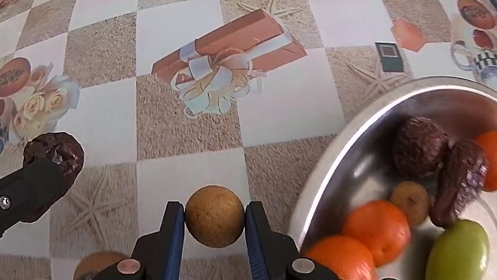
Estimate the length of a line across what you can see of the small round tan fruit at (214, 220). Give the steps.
True size: about 2.6 cm
Opposite edges: (214, 184), (214, 248)
Size in the image = 248 - 184 = 64 px
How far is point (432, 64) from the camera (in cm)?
17.5
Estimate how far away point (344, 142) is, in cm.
13.5
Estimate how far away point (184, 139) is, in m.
0.18
